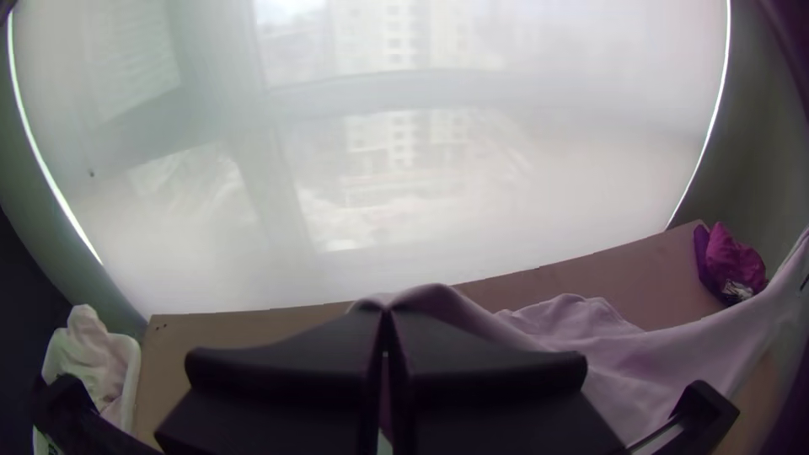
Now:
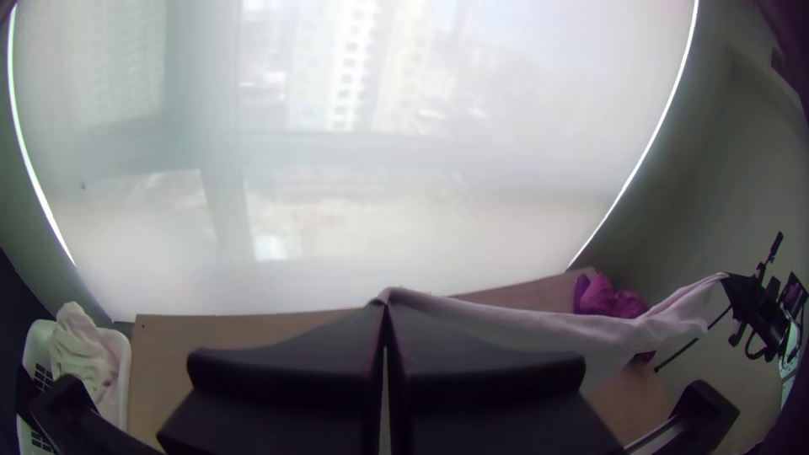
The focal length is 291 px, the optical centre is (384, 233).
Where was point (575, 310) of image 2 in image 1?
[701, 268]
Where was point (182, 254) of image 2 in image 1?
[217, 244]
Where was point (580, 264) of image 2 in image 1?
[676, 224]
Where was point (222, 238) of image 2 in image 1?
[261, 216]
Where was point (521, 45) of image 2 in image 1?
out of view
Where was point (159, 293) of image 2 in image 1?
[201, 295]
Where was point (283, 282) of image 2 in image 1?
[346, 268]
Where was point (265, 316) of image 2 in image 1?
[311, 307]
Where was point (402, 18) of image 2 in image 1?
out of view
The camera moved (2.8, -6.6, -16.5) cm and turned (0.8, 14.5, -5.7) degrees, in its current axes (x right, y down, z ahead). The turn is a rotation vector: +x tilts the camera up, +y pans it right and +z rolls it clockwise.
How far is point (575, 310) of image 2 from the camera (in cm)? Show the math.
Same point in image 1: (701, 268)
Lens distortion: too large to triangulate
Depth by eye ≈ 60.4 cm
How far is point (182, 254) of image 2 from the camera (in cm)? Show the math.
Same point in image 1: (217, 244)
Lens distortion: too large to triangulate
Depth by eye ≈ 60.4 cm
